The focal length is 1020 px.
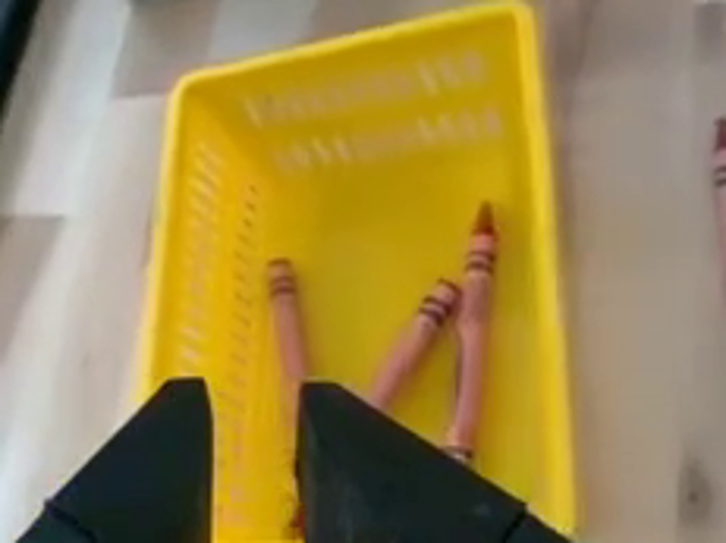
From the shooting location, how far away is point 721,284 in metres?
0.303

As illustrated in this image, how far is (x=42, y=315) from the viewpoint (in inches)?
14.76

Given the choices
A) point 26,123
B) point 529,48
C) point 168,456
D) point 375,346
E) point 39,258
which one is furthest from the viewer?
point 26,123

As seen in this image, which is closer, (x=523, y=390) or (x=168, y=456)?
(x=168, y=456)

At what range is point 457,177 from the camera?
1.112ft

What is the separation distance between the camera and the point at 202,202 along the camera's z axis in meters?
0.319

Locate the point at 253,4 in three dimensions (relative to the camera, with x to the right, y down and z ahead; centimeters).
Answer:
(-4.5, -10.7, 40.5)

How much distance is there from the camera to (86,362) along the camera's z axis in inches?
14.16

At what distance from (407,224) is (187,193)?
7.3 centimetres

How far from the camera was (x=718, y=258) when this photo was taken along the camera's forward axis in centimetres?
30.6

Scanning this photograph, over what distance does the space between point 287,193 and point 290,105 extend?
0.038m

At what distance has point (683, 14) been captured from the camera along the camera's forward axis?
0.341 metres

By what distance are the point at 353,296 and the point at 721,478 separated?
4.53 inches

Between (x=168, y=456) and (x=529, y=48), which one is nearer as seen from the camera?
(x=168, y=456)

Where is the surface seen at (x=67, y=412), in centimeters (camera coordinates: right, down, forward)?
(-10.6, 5.1, 35.4)

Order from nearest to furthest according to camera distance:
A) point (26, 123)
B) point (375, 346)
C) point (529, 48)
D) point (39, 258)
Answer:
1. point (529, 48)
2. point (375, 346)
3. point (39, 258)
4. point (26, 123)

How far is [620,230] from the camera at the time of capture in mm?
318

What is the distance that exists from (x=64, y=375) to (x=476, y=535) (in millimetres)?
310

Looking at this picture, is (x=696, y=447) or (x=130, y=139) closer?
(x=696, y=447)

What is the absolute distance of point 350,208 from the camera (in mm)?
347

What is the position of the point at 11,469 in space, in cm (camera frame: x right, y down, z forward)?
(-12.6, 7.2, 35.1)

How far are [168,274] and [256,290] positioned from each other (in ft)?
0.151

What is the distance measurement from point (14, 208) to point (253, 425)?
15.6 cm
